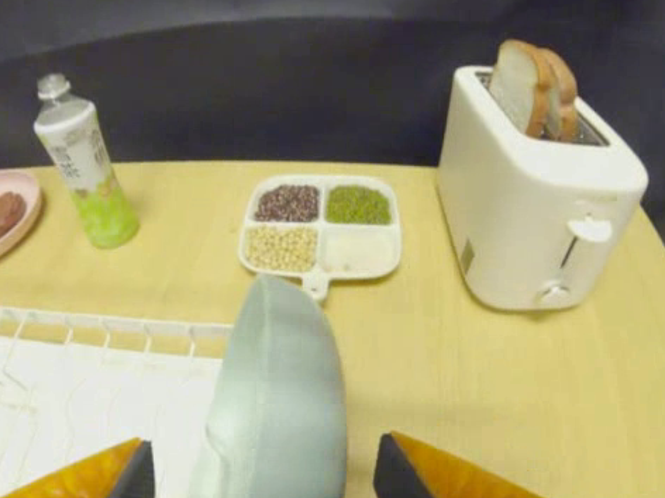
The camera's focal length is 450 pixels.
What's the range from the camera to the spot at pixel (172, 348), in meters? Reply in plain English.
The spot at pixel (172, 348) is at a depth of 0.354 meters.
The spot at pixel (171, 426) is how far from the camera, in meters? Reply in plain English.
The distance from the camera to the spot at pixel (171, 426) is 0.302 meters.
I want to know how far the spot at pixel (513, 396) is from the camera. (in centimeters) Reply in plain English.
The spot at pixel (513, 396) is at a depth of 34.3 centimeters.
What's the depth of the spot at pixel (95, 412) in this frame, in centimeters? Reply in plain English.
From the lens, the spot at pixel (95, 412) is about 30.0 centimeters away.
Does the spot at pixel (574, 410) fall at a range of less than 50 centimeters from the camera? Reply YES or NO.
YES
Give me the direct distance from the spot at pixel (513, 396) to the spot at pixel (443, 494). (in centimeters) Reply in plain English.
A straight line from the spot at pixel (513, 396) to the spot at pixel (443, 494) would be 28.0 centimeters long.
